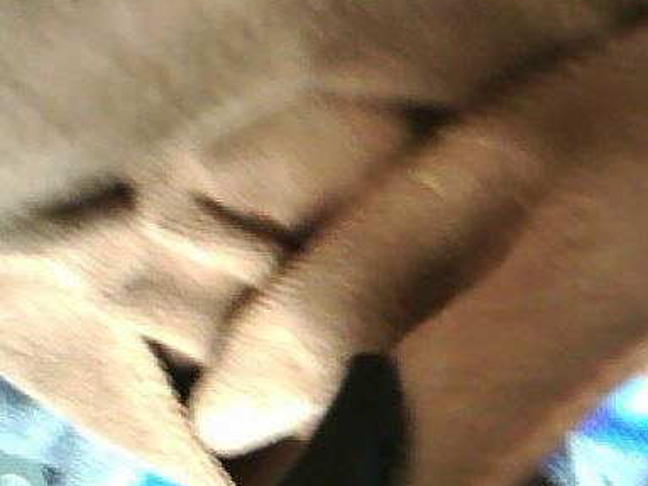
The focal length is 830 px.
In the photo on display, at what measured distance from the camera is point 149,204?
13.4cm

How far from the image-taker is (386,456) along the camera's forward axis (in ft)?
0.301

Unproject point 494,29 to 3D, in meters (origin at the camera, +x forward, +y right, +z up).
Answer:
(0.111, 0.023, 0.029)

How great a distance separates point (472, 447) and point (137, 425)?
0.098m

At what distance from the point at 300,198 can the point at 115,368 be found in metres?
0.059

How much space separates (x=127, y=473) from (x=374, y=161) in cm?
11.2

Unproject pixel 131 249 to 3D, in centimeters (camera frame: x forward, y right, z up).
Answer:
(13.9, -3.1, -0.1)

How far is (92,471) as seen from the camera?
19.9 centimetres

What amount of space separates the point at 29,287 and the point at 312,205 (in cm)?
5.9

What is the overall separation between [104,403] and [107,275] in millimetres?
38

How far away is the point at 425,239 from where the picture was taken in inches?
4.68

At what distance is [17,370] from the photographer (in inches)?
6.66

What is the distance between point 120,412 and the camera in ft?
0.558

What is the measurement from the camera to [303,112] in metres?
0.124

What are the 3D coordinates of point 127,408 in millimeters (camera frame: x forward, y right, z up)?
(169, -38, -32)

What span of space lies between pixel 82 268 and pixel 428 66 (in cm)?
6.7

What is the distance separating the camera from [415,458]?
0.092m

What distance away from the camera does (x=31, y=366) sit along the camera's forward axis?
0.168 metres
